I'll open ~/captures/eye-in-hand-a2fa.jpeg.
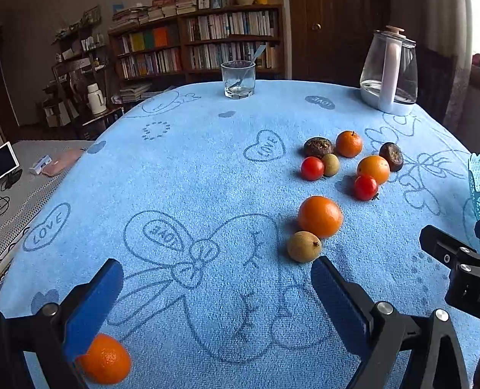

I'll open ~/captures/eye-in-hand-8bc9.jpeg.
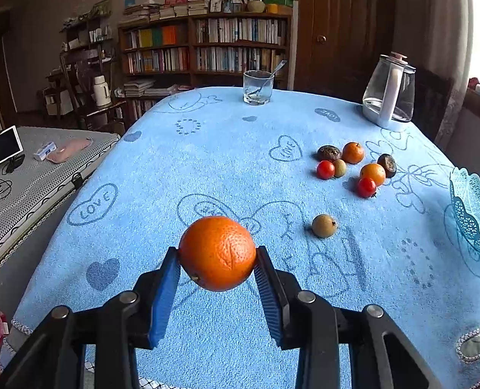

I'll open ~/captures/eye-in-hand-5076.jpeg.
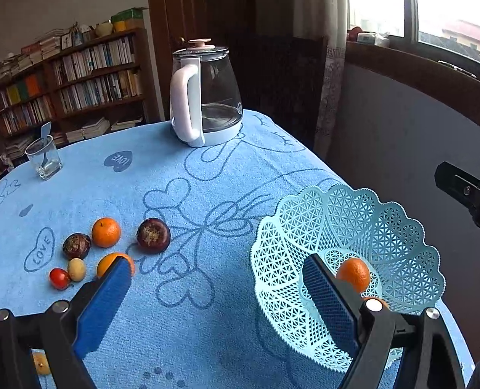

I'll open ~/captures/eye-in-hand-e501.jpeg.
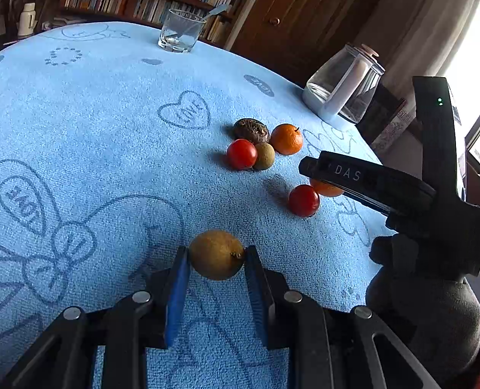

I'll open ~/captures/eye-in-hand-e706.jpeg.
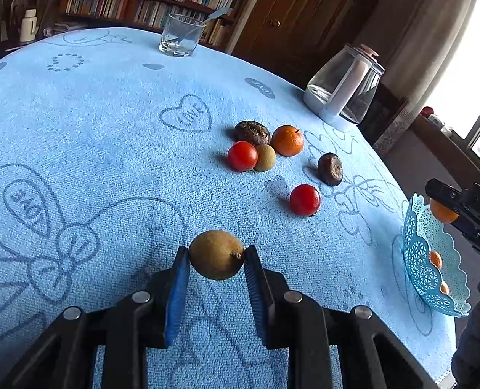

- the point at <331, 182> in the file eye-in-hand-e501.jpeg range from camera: 146 millimeters
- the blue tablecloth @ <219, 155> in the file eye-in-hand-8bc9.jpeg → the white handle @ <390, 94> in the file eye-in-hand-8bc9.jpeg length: 423 millimeters
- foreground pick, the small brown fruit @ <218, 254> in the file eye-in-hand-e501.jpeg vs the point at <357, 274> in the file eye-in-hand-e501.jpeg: the small brown fruit @ <218, 254> in the file eye-in-hand-e501.jpeg
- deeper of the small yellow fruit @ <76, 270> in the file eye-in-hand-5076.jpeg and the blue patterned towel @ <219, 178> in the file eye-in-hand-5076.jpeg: the blue patterned towel
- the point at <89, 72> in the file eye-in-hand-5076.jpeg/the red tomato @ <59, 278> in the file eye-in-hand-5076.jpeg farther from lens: the point at <89, 72> in the file eye-in-hand-5076.jpeg
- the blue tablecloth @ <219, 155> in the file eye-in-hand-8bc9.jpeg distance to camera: 361 millimeters
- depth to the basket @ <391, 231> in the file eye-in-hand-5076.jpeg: 247 millimeters
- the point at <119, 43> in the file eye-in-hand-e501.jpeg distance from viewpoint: 284 millimeters
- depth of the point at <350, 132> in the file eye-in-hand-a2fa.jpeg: 298 millimeters
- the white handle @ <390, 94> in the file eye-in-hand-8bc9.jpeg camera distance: 423 millimeters
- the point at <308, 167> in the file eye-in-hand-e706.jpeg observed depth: 291 millimeters
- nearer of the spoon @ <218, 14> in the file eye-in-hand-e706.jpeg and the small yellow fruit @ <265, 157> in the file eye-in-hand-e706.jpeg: the small yellow fruit
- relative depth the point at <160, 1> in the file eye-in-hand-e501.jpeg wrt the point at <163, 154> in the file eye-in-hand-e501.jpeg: 1048 millimeters
